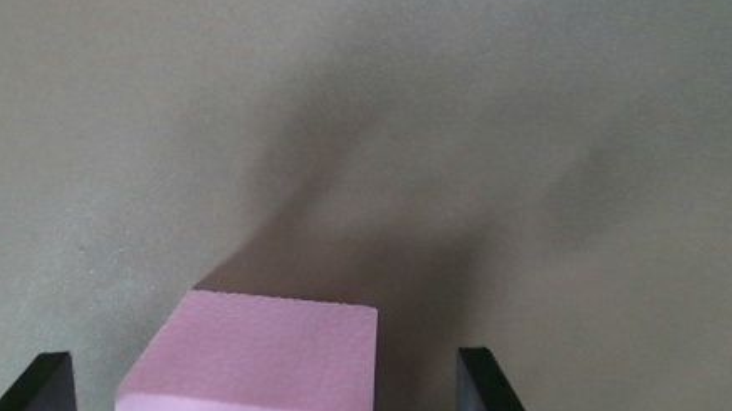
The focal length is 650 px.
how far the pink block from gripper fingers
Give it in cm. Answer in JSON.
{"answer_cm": 3.1}
